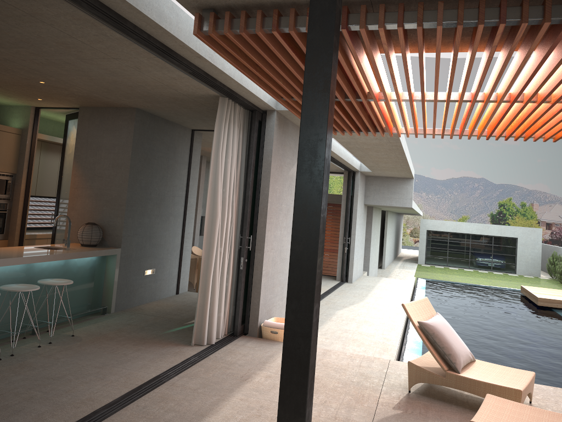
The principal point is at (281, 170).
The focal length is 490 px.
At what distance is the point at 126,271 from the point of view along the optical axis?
710cm

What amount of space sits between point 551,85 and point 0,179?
24.1 feet

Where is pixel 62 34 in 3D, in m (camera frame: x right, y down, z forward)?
(-1.84, -1.14, 4.08)

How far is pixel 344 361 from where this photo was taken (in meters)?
5.53

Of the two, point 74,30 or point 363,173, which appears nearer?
point 74,30

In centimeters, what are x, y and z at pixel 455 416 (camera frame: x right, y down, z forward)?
(151, 213, 420)

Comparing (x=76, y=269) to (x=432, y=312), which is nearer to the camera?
(x=432, y=312)

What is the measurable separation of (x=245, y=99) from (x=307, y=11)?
2.97 metres

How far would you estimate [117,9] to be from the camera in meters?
3.43

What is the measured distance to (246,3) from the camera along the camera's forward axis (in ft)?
10.3

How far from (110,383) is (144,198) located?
3.53 m

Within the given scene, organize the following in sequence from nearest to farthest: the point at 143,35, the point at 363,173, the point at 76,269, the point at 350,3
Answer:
the point at 350,3, the point at 143,35, the point at 76,269, the point at 363,173

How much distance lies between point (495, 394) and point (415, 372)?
722 millimetres

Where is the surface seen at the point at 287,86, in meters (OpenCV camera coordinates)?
(0.06, -0.78, 4.52)

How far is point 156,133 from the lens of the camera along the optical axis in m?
7.68

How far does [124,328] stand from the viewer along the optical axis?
6.06 m

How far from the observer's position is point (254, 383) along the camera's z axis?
4592 mm

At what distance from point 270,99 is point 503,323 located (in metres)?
7.24

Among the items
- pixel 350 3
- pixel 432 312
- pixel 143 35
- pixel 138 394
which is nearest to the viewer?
pixel 350 3

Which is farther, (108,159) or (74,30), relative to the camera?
(108,159)

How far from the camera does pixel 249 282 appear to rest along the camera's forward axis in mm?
6348

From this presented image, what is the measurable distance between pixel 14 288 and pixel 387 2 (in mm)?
4575

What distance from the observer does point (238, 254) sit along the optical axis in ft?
21.1
